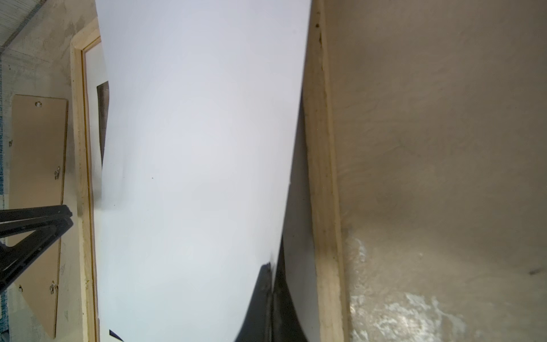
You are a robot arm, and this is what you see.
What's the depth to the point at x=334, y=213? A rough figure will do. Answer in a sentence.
The depth is 11cm.

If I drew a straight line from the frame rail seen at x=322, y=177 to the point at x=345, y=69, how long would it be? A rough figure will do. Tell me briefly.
~7cm

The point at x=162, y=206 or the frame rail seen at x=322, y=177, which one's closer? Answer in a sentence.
The frame rail seen at x=322, y=177 is the nearer one.

